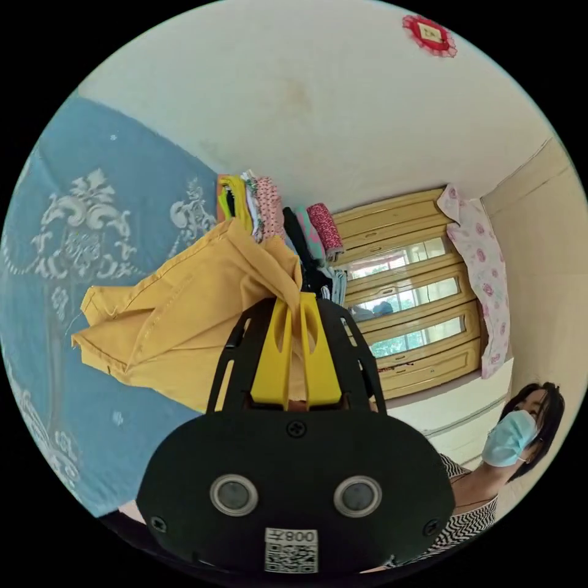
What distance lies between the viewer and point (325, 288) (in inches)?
62.52

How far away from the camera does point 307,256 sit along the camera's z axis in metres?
1.697
